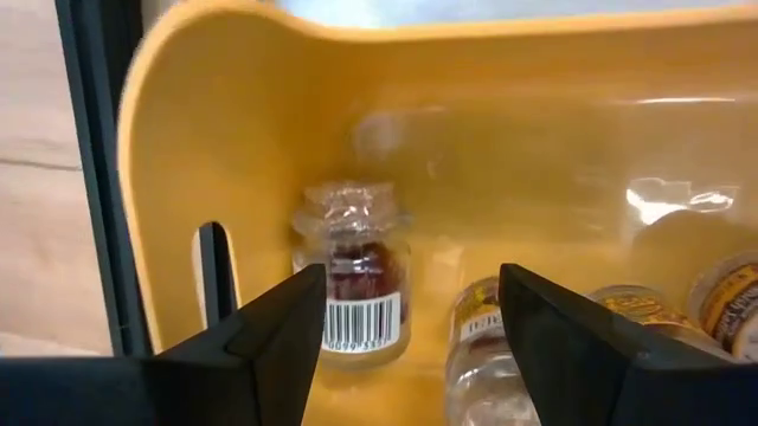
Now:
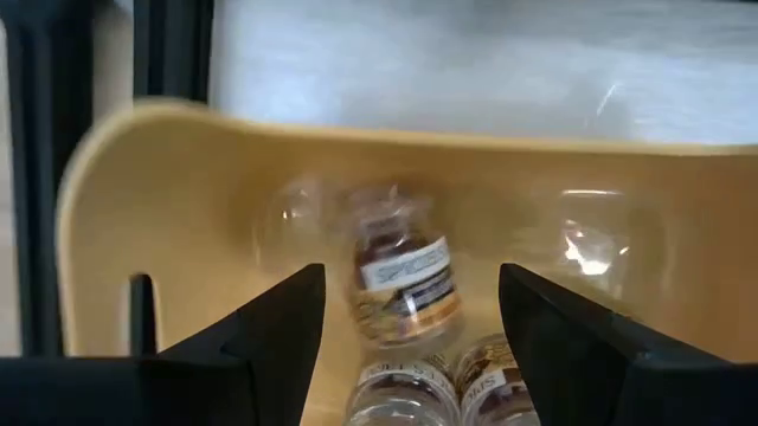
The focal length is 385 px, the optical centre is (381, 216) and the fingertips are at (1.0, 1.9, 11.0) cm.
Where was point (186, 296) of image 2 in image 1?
[257, 244]
